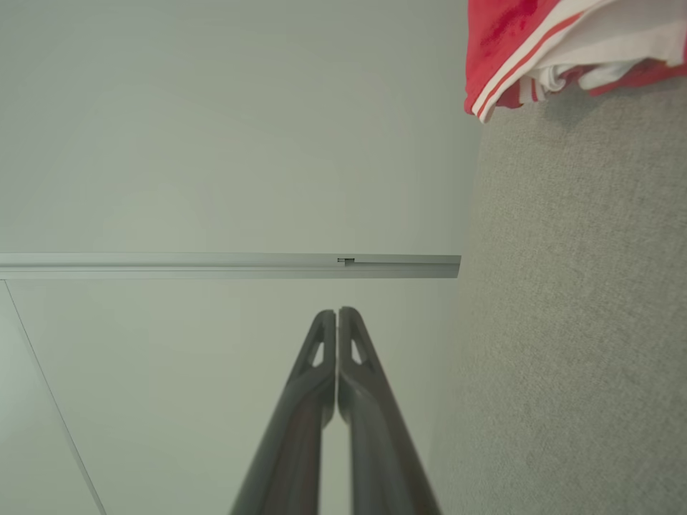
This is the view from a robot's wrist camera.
**Give the depth of the surface at (46, 123) relative to the camera. No need to be exact. Say it as you would aloud.**
sixty-three centimetres

**Estimate the true distance between the surface at (230, 210) and the surface at (415, 124). No need to be exact. Say it as you would aloud.**
thirty-eight centimetres

**How far away from the viewer does the surface at (564, 69) sit? No need to be exact. Say it as you would aloud.**
sixteen centimetres

**How far from the camera would you say the surface at (423, 161) is? No need to be exact. Say it as you would aloud.**
sixty-seven centimetres

**Tell me the distance from the viewpoint to the surface at (415, 124). No need to be exact. Say it as you would aloud.**
sixty-five centimetres

**What is the direct line distance between the surface at (46, 123) and the surface at (85, 172)? No need to be exact. Say it as you would aloud.**
ten centimetres

**Estimate the camera's range to the surface at (85, 172). No need to be exact. Say it as you would aloud.**
sixty-six centimetres

**Depth of the surface at (230, 210) from the viewer? No need to be exact. Say it as you would aloud.**
sixty-nine centimetres

